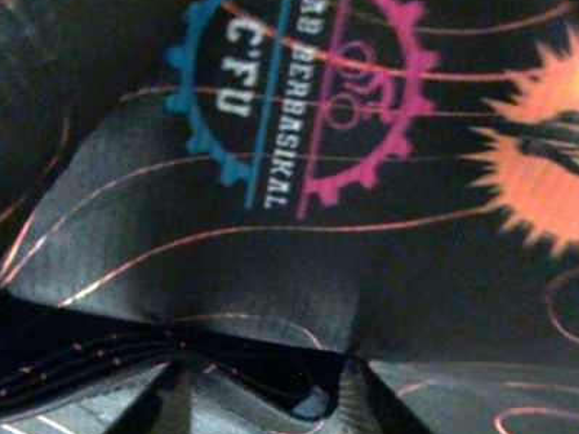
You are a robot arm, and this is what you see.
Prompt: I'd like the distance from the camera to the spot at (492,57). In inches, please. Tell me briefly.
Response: About 3.2 inches.

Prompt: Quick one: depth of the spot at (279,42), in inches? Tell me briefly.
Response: About 3.1 inches.

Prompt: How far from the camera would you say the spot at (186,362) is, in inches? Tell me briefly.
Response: Roughly 3.8 inches.

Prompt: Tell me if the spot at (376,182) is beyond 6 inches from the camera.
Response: no

